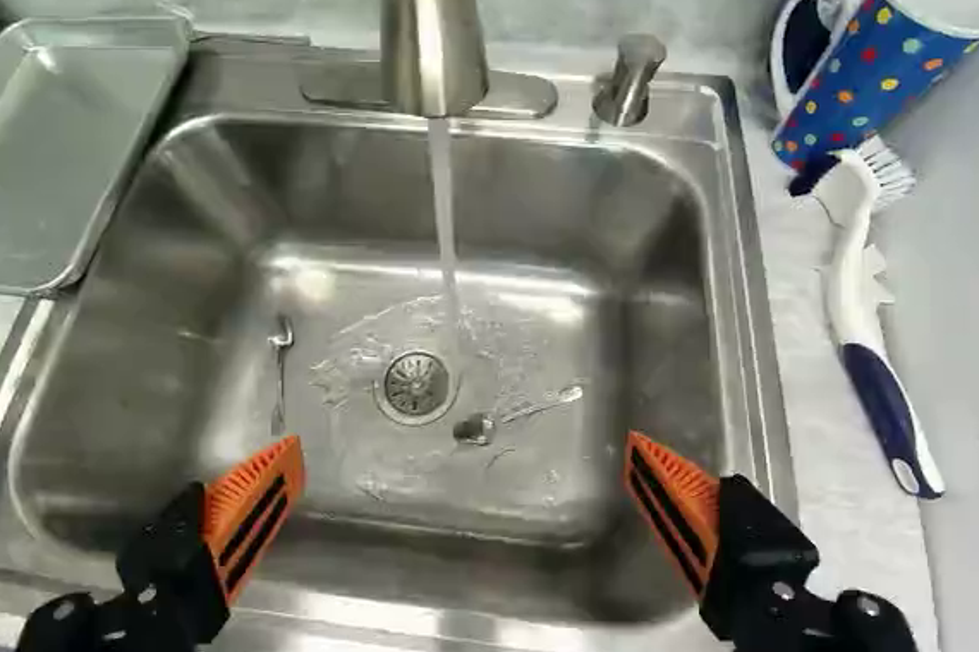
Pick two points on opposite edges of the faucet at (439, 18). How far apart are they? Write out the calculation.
Actual size ≈ 4.4 cm
Edges: (381, 20), (477, 18)
Size in the image = √((477 − 381)² + (20 − 18)²) = 96 px
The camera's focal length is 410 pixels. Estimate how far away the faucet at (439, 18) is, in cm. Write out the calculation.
Distance = focal length × actual size / size in the image = 410 × 4.4 / 96 = 18.8 cm
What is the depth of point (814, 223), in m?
0.36
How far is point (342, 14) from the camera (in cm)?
42.8
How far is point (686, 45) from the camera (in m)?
0.42
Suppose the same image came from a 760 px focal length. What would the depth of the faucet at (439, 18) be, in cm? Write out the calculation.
Distance = focal length × actual size / size in the image = 760 × 4.4 / 96 = 34.8 cm
